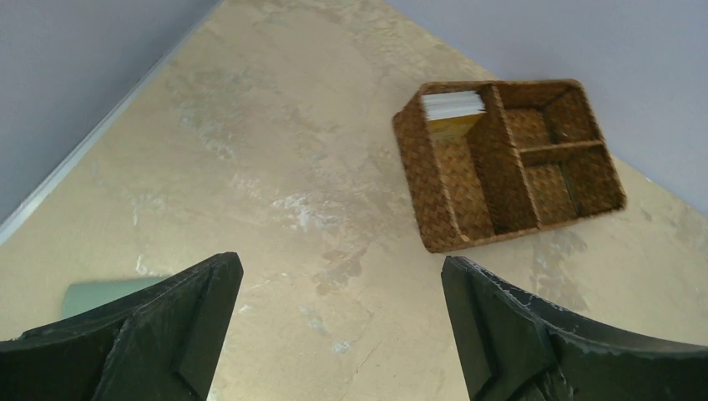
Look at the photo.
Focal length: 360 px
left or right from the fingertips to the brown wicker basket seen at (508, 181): right
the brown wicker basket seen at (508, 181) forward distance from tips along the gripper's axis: 238 mm
